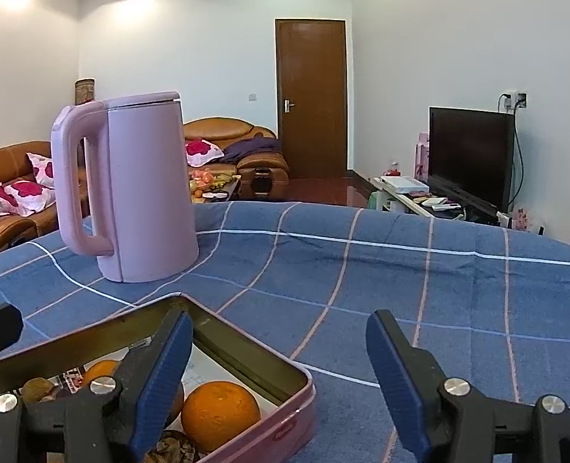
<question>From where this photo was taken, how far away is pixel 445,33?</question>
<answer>1859 millimetres</answer>
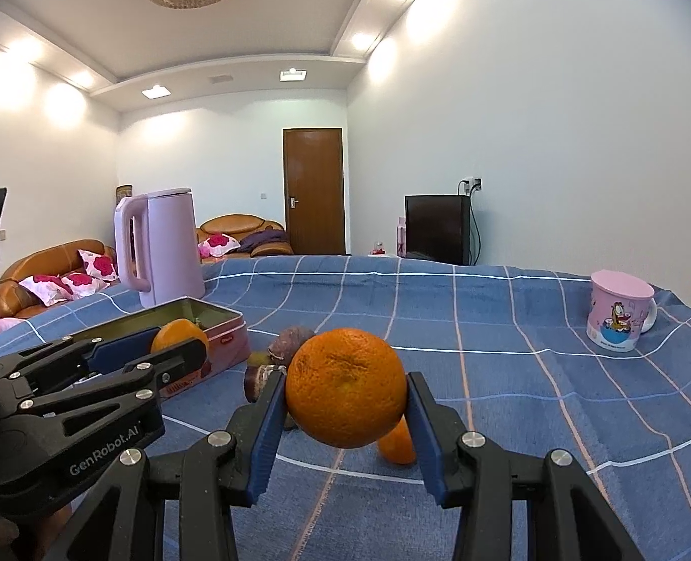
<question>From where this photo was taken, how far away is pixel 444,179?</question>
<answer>1984 millimetres</answer>
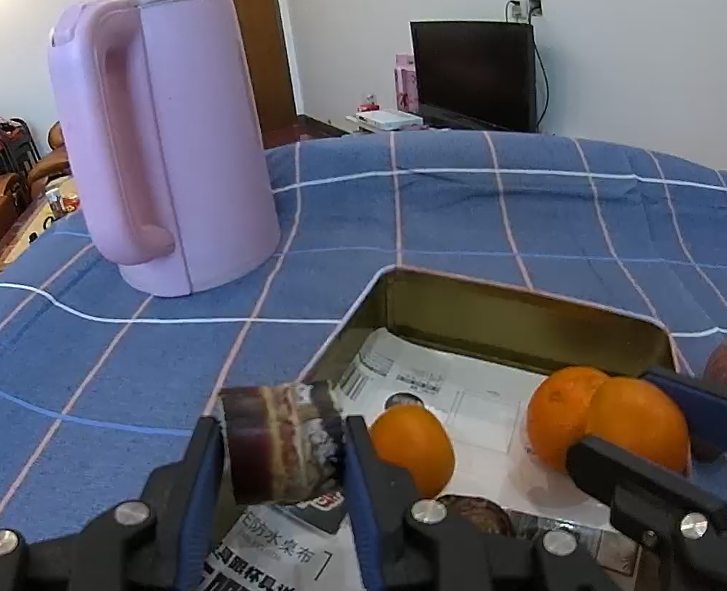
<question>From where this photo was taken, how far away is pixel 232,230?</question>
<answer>296 millimetres</answer>
